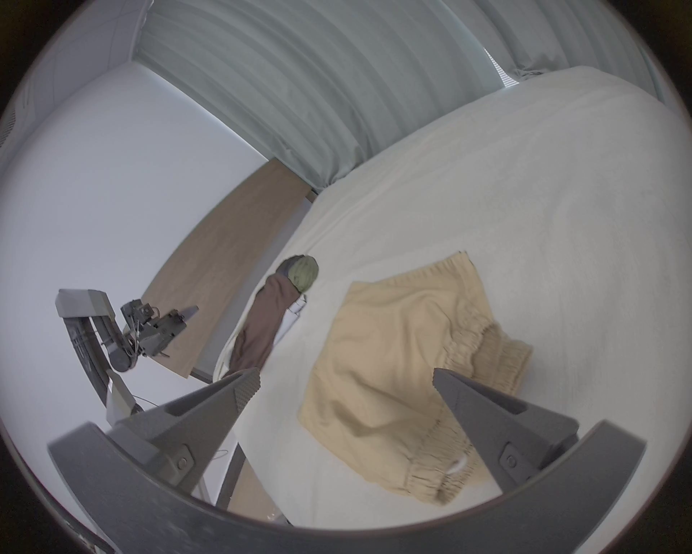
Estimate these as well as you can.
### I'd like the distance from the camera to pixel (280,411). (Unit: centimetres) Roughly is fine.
30

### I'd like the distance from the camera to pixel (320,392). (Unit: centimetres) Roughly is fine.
22

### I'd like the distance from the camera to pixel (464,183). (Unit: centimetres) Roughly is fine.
31

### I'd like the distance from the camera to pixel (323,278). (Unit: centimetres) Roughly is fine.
50

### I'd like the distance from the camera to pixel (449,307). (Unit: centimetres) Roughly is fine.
18

